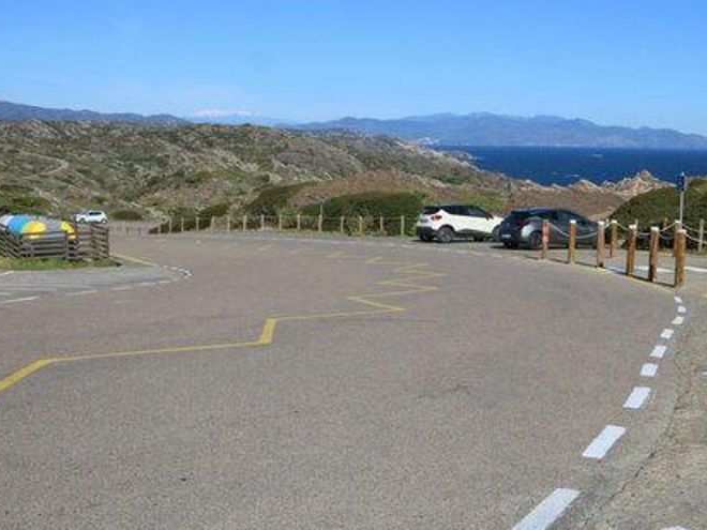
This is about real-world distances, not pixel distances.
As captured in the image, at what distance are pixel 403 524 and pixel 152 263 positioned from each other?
2689 cm

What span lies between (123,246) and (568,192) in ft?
107

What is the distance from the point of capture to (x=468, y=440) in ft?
24.7

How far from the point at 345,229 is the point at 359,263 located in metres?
25.0

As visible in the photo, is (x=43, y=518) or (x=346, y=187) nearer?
(x=43, y=518)

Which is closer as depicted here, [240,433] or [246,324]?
[240,433]

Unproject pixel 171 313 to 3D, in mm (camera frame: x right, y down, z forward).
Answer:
(-2847, 757, 15806)

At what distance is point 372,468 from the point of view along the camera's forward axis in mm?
6750

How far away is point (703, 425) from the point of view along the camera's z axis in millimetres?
8140

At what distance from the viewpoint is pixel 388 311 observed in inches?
632

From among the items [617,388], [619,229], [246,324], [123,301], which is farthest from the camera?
[619,229]

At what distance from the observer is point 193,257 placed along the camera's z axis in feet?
112

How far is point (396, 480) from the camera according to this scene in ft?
21.2

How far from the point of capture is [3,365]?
10788mm

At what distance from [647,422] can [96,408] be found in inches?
183

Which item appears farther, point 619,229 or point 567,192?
point 567,192

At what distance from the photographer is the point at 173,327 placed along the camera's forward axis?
14.0m

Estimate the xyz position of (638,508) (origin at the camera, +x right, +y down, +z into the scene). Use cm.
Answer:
(172, 146, 595)

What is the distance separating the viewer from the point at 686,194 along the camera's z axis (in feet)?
126

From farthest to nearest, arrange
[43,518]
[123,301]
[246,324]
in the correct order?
1. [123,301]
2. [246,324]
3. [43,518]

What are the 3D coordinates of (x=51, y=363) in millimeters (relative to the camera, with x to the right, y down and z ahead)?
(-3264, 1068, 10959)

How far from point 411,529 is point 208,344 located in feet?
23.5

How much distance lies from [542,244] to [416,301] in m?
13.8
